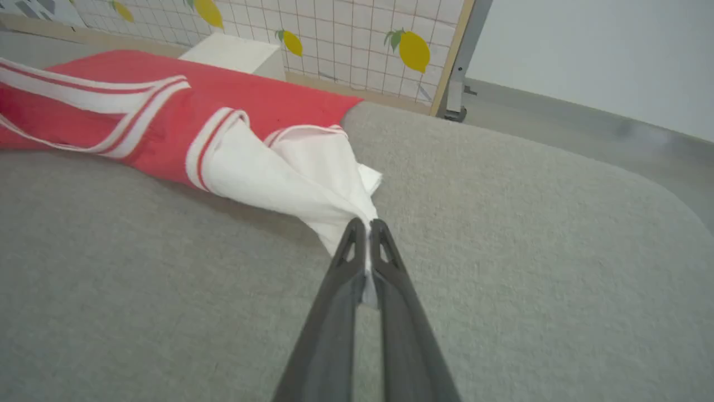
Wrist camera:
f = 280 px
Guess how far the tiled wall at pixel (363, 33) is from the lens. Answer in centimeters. ~69.5 cm.
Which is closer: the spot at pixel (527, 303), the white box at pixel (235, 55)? The spot at pixel (527, 303).
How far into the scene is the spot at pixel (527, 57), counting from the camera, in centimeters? ~78.8 cm.
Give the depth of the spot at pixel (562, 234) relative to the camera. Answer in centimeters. ~21.2 cm.
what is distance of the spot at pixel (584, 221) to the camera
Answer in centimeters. ~22.3 cm.
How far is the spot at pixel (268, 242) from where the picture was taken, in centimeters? ~18.4 cm.
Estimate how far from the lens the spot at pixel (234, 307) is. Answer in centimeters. ~15.8 cm.
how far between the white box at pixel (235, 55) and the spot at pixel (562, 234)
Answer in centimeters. ~84.9 cm.
